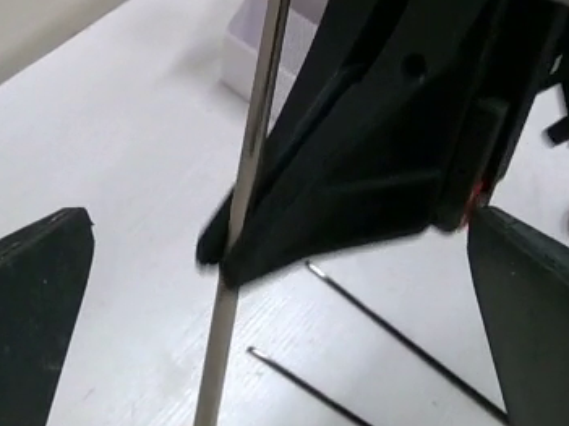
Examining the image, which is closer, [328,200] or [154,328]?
[328,200]

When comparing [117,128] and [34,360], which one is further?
[117,128]

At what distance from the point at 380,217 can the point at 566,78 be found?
123mm

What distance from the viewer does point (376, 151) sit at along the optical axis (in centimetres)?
19.4

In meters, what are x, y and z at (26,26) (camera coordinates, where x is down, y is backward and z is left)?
(-0.179, -0.598, 0.248)

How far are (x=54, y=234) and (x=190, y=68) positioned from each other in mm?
534

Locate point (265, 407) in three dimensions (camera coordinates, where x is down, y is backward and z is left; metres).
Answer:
(0.144, -0.489, 0.014)

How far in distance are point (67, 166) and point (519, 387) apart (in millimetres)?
511

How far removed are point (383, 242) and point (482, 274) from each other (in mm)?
76

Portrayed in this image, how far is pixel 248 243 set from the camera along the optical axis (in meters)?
0.18

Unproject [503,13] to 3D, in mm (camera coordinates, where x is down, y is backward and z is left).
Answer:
(-60, -185, -66)

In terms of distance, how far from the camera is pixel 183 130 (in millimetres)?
603

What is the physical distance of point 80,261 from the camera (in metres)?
0.15

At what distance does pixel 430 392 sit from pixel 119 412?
0.776ft

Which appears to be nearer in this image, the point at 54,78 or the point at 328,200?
the point at 328,200

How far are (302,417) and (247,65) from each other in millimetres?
310

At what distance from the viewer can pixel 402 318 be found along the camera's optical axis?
53.9 centimetres

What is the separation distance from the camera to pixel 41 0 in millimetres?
591

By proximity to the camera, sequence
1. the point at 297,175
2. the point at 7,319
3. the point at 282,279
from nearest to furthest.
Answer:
the point at 7,319
the point at 297,175
the point at 282,279

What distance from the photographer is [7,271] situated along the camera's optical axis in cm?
11.2

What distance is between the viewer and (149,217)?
0.55m

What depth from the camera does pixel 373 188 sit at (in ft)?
0.66

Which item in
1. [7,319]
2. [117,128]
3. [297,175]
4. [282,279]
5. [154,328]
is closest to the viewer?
[7,319]
